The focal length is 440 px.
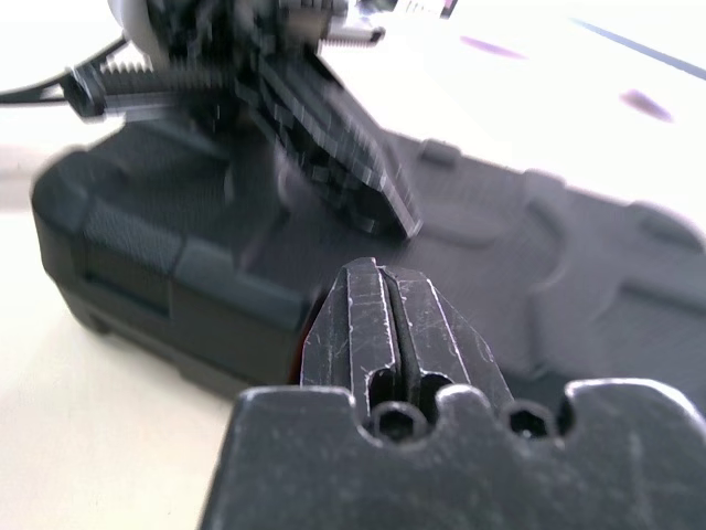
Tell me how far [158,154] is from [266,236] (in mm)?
52

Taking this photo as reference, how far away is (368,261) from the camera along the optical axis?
3.77 inches

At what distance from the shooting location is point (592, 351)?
11.2 cm

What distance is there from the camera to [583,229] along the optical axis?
0.153 metres

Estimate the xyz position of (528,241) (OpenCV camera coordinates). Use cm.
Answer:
(6.0, -0.7, 14.4)

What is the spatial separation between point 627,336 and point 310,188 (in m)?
0.103

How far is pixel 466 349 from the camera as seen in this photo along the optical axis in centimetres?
6.7

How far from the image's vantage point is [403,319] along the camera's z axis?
72 mm

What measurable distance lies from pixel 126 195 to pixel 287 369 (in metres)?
0.068

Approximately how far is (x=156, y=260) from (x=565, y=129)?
1.559 feet

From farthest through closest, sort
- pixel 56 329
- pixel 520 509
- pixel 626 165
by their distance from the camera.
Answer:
pixel 626 165 → pixel 56 329 → pixel 520 509

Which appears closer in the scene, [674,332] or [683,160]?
[674,332]

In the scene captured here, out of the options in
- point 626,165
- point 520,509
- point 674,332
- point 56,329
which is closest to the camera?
point 520,509

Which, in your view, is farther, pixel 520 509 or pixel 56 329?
pixel 56 329

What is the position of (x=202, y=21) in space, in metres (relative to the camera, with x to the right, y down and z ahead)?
(-0.045, -0.075, 0.134)

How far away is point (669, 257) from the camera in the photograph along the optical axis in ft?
0.497

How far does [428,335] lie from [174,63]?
4.78 inches

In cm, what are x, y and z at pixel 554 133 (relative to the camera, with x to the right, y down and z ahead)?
(21.9, -13.6, 45.6)

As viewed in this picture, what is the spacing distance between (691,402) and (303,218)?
4.41 inches

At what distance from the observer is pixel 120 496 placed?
0.431ft

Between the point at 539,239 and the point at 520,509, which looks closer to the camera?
the point at 520,509

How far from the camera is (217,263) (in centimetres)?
11.5

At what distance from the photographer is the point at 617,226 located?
0.525 feet
